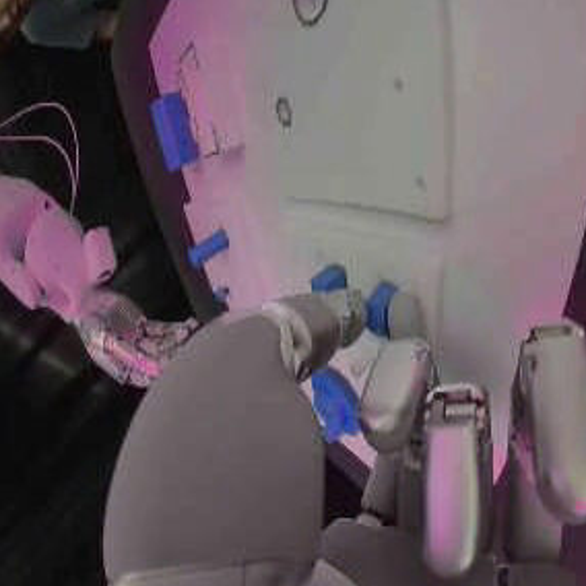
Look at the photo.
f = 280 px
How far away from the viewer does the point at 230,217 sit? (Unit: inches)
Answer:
10.4
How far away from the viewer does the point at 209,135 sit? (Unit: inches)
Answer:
7.8
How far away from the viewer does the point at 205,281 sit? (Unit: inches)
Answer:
19.5
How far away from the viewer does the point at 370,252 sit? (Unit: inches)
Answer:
5.4
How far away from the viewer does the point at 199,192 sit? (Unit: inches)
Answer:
12.3
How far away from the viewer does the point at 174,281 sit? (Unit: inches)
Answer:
50.3
